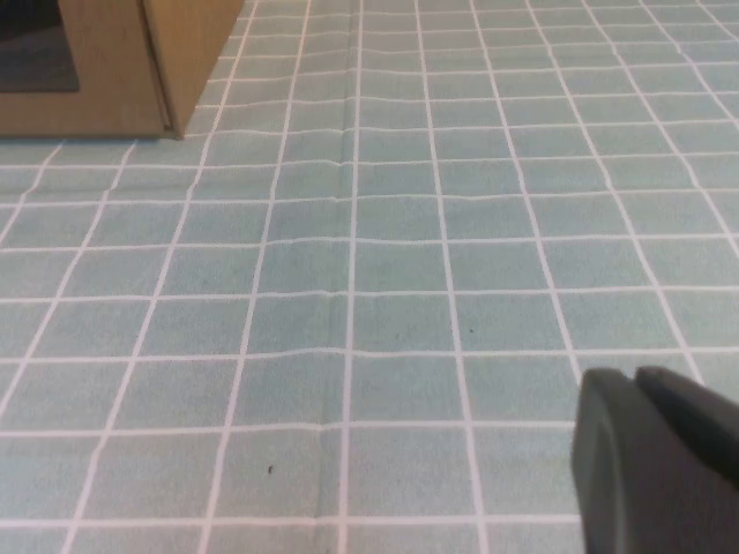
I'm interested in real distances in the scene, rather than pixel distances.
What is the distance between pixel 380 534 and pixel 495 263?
0.511ft

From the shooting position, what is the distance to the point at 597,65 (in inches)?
20.06

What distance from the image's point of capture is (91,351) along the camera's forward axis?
31.1 centimetres

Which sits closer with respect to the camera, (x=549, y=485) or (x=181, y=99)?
(x=549, y=485)

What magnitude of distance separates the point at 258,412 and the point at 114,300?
0.10 m

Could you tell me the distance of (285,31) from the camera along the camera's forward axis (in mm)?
578

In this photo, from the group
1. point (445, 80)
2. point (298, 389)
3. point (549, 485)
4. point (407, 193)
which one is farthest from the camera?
point (445, 80)

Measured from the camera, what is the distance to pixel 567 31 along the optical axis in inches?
21.83

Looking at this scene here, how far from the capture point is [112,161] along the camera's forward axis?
43.4cm

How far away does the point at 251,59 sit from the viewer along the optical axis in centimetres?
53.9

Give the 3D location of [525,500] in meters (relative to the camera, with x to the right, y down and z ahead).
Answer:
(0.058, 0.076, 0.248)

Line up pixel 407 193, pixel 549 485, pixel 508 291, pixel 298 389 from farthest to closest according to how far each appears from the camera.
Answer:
pixel 407 193, pixel 508 291, pixel 298 389, pixel 549 485

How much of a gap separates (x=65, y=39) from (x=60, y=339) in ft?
0.62

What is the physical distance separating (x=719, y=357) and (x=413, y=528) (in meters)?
0.15

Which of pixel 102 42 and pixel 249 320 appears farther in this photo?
pixel 102 42

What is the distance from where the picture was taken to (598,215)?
1.226 feet

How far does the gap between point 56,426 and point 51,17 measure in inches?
9.52

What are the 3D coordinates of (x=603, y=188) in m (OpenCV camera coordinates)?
(0.136, -0.054, 0.392)

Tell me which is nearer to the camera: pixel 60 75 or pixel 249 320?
pixel 249 320

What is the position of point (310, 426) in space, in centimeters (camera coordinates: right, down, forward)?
(-2.0, 5.6, 27.6)

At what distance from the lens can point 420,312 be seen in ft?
1.06

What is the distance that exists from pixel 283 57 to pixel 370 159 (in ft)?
0.55

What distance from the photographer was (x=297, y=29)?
0.58 meters
